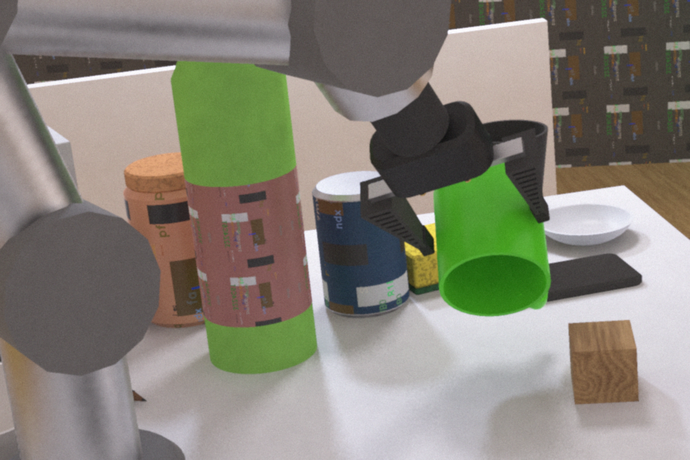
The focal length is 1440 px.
* **range to the can at (356, 252) (centimetres):** 119.9
* **the mug at (489, 231) distance from lens (centimetres):** 103.9
* **distance the mug at (489, 231) to the spot at pixel (315, 195) (centimetres):** 21.3
